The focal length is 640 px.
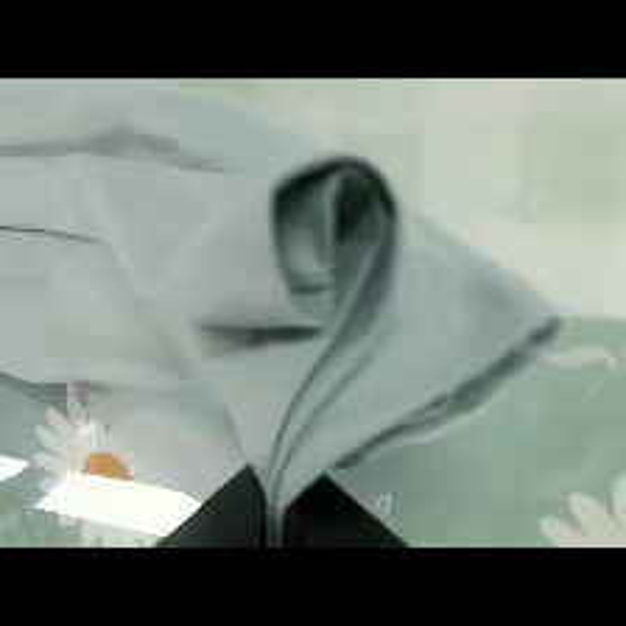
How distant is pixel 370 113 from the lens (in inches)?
11.09

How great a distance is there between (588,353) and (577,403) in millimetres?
25

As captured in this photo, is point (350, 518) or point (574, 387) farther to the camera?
point (574, 387)

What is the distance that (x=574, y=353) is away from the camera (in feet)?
0.95

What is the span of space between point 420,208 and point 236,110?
0.10 metres

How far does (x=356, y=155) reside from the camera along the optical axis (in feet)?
0.96

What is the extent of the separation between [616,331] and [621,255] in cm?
3.3

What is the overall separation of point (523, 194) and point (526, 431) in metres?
0.11

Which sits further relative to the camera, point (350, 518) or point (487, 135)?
point (487, 135)

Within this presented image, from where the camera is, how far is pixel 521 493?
316 millimetres

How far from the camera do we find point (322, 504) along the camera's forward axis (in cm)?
15.3

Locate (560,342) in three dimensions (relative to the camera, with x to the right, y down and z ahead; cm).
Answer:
(13.1, -0.2, 29.1)

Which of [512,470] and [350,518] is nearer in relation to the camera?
[350,518]

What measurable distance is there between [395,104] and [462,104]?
1.11 inches

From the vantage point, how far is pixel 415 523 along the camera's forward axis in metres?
0.34

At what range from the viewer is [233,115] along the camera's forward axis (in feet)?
1.03

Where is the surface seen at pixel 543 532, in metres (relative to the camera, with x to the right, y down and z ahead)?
(0.134, 0.091, 0.318)

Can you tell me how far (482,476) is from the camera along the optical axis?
1.050 feet

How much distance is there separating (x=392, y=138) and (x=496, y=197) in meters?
0.05

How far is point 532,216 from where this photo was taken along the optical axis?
10.69 inches

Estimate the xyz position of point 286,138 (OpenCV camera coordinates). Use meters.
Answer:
(0.007, -0.100, 0.305)
